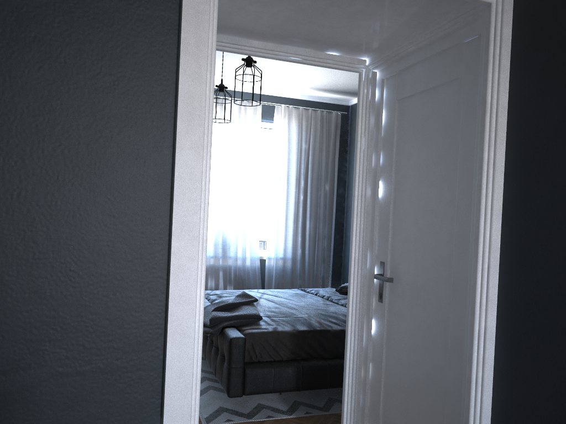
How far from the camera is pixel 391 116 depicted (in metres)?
2.48

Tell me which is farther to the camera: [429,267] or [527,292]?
[429,267]

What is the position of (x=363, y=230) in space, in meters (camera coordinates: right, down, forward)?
(0.43, 0.06, 2.61)

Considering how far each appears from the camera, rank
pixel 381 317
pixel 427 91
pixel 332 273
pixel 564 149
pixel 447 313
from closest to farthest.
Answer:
1. pixel 564 149
2. pixel 447 313
3. pixel 427 91
4. pixel 381 317
5. pixel 332 273

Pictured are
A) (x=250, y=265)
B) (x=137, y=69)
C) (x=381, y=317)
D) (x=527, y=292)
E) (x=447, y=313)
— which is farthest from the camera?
(x=250, y=265)

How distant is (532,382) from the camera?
1.57m

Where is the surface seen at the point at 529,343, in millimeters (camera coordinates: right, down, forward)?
(799, 401, 1591)

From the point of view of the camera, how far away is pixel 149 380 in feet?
4.51

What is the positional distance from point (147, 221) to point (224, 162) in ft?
15.6

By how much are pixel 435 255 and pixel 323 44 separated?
1145 mm

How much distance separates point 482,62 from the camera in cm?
185

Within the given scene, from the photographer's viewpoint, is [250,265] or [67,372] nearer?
[67,372]

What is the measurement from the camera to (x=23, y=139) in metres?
1.26

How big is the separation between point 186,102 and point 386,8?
104cm

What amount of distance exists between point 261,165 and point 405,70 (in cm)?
437

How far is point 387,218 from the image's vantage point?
247cm

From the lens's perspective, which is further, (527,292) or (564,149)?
(527,292)

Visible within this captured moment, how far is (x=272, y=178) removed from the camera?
6.26 meters

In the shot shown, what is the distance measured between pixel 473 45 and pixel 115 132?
142cm

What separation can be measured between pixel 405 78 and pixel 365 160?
468 millimetres

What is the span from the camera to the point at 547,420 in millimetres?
1513

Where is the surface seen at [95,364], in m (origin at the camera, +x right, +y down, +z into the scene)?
(-0.51, 0.39, 1.33)

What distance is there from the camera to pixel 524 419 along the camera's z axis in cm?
160
